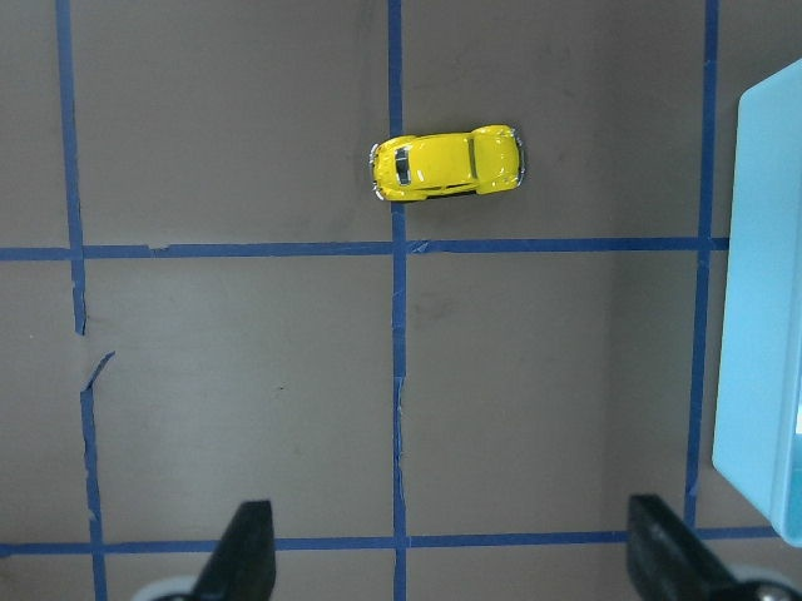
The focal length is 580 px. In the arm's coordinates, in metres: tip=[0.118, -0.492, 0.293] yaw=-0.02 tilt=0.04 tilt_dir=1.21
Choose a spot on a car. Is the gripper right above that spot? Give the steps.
Car: at (480, 162)
Spot straight below the gripper: (415, 354)
Gap right in the picture ≈ 0.047 m
Gap up in the picture ≈ 0.142 m
Picture right, in the arm's axes = (cos(yaw), sin(yaw)) = (cos(-0.02), sin(-0.02)) = (1.000, -0.020)
Picture up, in the arm's axes = (-sin(yaw), cos(yaw)) = (0.020, 1.000)
Move = gap right * picture right + gap up * picture up = 0.047 * (1.000, -0.020) + 0.142 * (0.020, 1.000) = (0.050, 0.141) m
New position = tip + move = (0.118, -0.492) + (0.050, 0.141) = (0.168, -0.351) m
Length of the move = sqrt(0.050^2 + 0.141^2) = 0.150 m
Lined up (within 0.02 m)? 0.150 >= 0.02, so no
